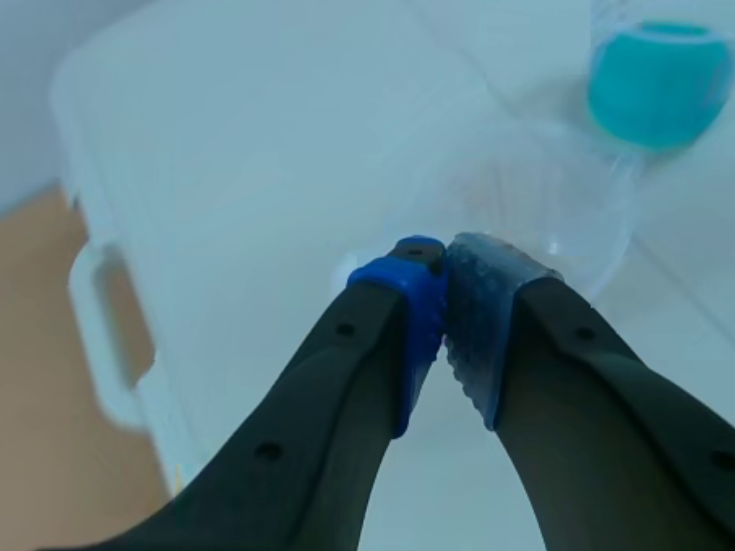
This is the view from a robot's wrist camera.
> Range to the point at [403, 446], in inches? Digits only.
12.1
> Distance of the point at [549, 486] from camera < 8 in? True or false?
True
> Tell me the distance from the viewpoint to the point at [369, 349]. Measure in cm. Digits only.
8.9
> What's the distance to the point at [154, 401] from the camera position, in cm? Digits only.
34.7
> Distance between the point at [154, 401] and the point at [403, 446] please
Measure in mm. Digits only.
137
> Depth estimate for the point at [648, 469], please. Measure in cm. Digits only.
6.9
